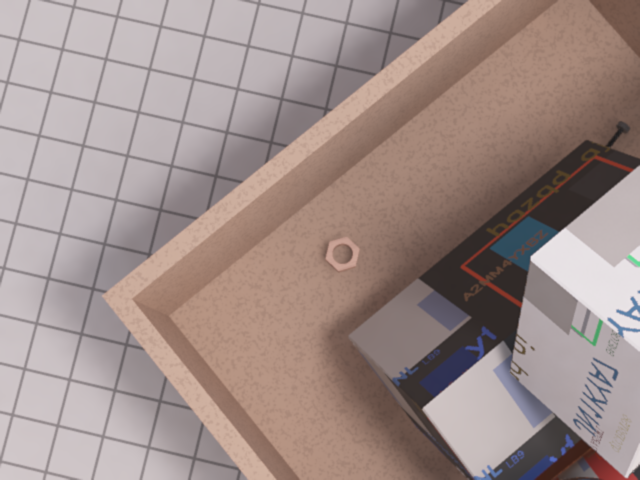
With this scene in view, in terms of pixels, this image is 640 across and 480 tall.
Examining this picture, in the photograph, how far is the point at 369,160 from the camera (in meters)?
0.637

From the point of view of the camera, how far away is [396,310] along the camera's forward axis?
22.45 inches

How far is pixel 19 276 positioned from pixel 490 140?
26.1cm

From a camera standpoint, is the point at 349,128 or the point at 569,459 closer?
the point at 349,128

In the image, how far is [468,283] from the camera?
0.552 metres

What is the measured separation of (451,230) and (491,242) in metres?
0.064

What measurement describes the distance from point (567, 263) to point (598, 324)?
0.080 feet

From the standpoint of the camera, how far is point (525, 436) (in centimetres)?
51.9

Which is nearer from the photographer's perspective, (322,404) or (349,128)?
(349,128)

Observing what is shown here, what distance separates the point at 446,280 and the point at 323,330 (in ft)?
0.290

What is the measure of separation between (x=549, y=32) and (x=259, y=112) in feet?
0.532

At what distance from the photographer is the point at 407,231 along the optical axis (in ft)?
2.072

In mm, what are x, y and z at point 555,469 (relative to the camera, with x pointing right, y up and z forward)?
(120, -117, 611)

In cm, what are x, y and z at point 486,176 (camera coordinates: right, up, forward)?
(8.8, 3.4, 63.5)

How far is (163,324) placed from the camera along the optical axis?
560 mm

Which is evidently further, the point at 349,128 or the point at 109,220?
the point at 109,220

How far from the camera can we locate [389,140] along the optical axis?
63.8 centimetres

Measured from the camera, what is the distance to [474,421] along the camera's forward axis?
0.508 metres

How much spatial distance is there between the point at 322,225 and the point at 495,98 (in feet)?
0.378

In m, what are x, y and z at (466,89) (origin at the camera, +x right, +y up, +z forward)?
(0.079, 0.081, 0.641)

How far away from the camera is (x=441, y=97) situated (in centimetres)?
64.1
